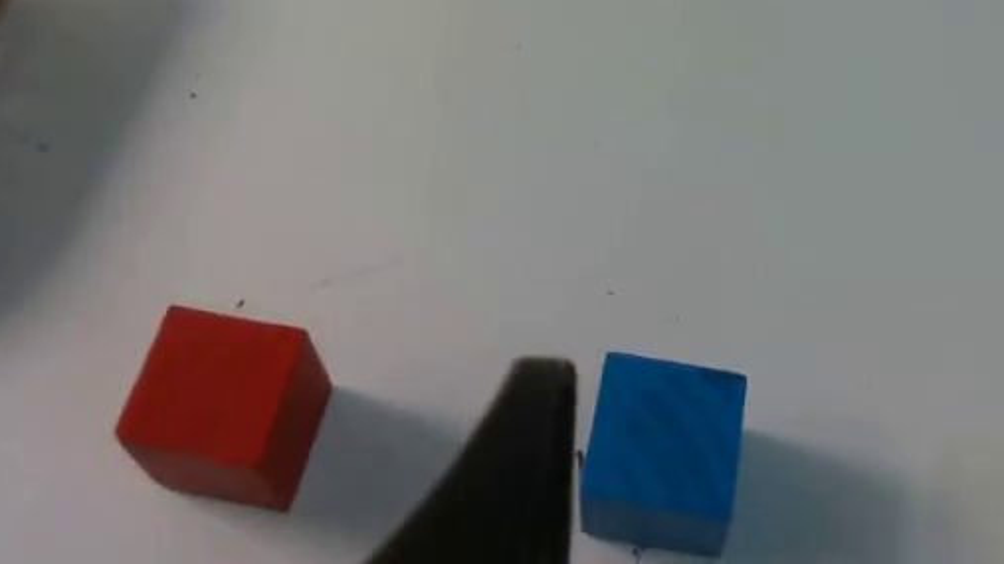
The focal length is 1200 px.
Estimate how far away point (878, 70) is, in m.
0.55
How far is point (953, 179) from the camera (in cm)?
51.6
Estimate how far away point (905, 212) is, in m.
0.51
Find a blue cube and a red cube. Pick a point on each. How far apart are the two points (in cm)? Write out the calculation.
Blue cube: at (662, 454), depth ≈ 39.2 cm
Red cube: at (232, 390), depth ≈ 40.3 cm
Gap in the image plane ≈ 14.3 cm
Depth gap = 40.3 - 39.2 = 1.1 cm
Total distance = √(gap in the image plane² + depth gap²) = √(14.3² + 1.1²) = 14.3 cm
